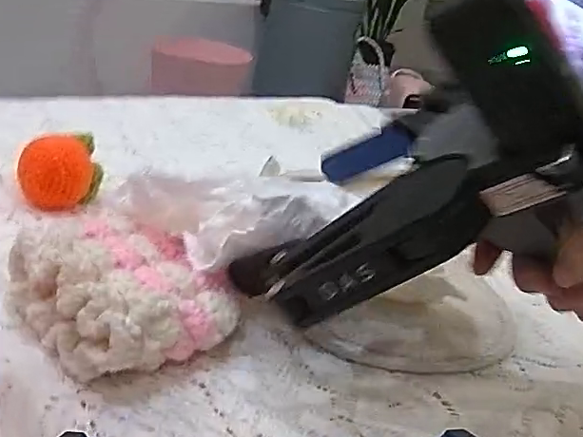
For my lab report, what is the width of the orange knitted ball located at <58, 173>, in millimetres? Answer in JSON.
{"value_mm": 45}
